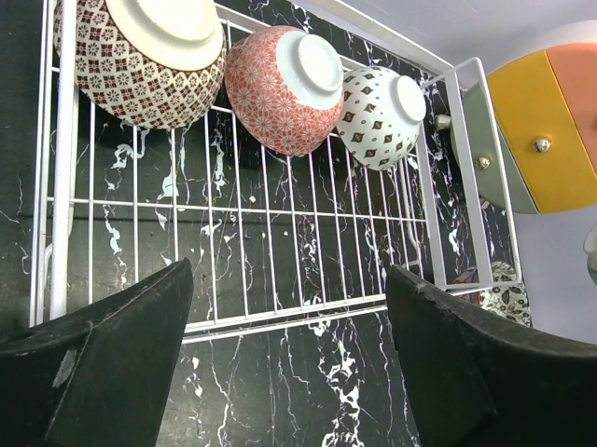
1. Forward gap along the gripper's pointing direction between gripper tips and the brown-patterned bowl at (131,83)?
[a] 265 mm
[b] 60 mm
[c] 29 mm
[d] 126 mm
d
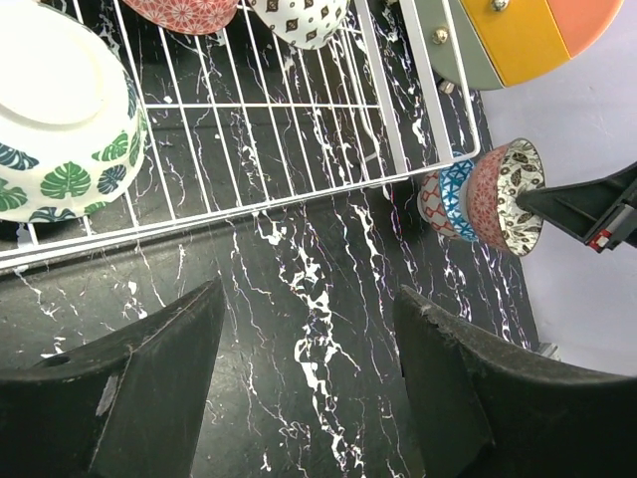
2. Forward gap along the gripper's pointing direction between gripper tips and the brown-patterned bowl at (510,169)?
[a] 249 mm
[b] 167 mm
a
